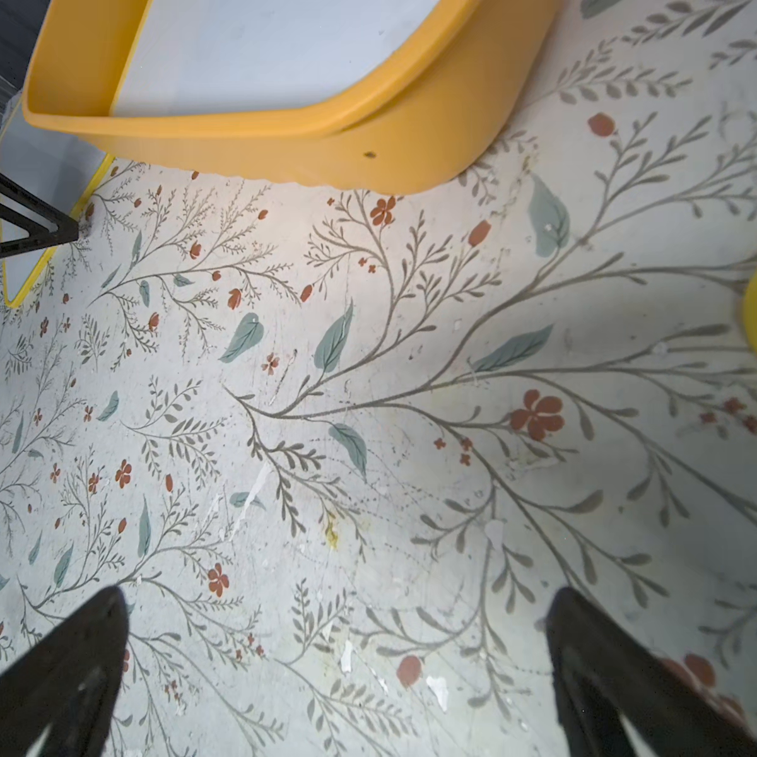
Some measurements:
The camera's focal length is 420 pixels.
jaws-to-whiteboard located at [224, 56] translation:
Left by 71 mm, then up by 131 mm, then forward by 234 mm.
